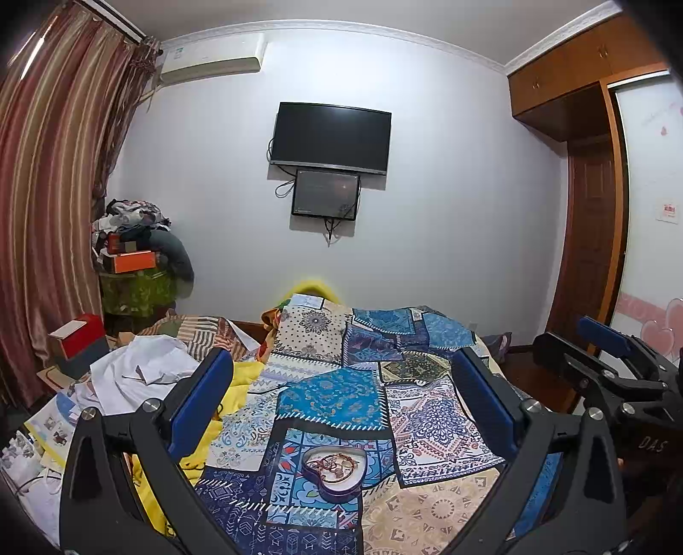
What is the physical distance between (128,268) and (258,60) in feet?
5.20

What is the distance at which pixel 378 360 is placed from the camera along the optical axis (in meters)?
0.74

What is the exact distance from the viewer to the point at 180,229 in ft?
5.24

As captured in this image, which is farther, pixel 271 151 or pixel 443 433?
pixel 271 151

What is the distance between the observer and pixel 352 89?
1472 mm

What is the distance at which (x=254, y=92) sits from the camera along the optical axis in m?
1.44

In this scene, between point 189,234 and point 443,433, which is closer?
point 443,433

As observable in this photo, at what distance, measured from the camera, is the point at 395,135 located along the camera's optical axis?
1559 mm

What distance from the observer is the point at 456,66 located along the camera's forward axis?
4.727ft

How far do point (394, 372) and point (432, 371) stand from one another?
121mm

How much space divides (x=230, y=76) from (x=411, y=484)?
2.27 m

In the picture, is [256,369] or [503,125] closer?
[256,369]

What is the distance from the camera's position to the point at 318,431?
16.24 inches

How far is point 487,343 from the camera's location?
170.1cm

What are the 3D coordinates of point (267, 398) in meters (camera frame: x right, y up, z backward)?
(-0.154, -0.253, -0.481)

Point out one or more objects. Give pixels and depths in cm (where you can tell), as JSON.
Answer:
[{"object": "smaller screen", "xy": [326, 194], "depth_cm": 154.4}, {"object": "patchwork quilt", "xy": [434, 426], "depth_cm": 39.1}, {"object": "heart-shaped tin", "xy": [335, 474], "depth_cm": 29.7}, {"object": "red box", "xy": [78, 337]}, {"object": "wall-mounted TV", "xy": [331, 136], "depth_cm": 148.3}]

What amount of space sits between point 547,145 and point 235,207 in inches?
104.69

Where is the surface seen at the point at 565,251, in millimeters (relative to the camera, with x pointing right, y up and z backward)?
(1952, 206, -1672)
